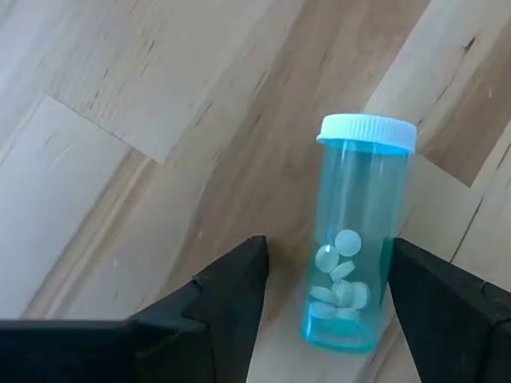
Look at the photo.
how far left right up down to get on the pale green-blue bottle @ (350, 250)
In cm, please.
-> Right 0.4 centimetres and up 0.7 centimetres
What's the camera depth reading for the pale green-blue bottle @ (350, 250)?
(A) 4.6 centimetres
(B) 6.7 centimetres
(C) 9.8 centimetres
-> C
